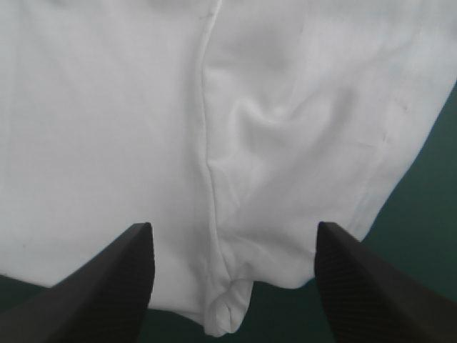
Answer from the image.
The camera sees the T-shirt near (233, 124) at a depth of 0.18 m.
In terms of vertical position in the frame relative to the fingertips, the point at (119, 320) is further down.
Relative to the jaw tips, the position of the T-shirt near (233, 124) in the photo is higher.
